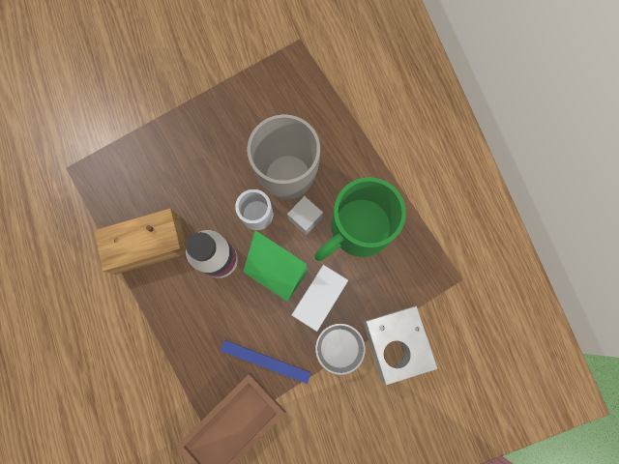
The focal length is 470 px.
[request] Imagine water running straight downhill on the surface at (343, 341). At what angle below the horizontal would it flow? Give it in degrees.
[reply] 0
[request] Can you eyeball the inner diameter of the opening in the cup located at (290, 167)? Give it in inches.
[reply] 3.0
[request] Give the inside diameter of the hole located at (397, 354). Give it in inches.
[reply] 1.3
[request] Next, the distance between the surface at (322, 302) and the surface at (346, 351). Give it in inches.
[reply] 3.0
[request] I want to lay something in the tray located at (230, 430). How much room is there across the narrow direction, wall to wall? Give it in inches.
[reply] 1.9
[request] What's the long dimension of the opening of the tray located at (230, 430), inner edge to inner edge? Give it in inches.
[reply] 4.1
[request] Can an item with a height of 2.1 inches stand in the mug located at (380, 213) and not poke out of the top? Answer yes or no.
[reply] Yes
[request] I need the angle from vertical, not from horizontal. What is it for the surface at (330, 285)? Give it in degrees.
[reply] 90
